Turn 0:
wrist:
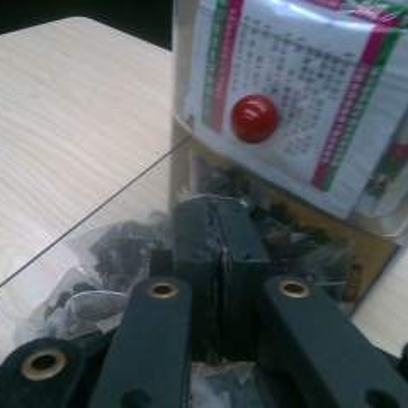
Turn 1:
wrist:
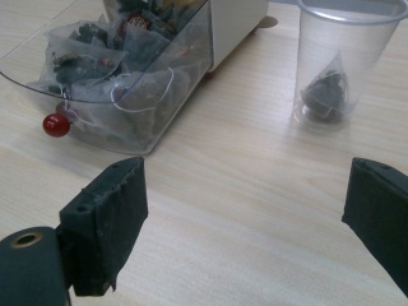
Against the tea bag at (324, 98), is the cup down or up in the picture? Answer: up
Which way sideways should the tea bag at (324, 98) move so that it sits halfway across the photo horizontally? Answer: left
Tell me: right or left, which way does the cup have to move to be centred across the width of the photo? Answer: left
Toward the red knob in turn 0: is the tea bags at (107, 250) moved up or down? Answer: up
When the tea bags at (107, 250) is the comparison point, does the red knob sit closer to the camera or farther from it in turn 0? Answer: closer
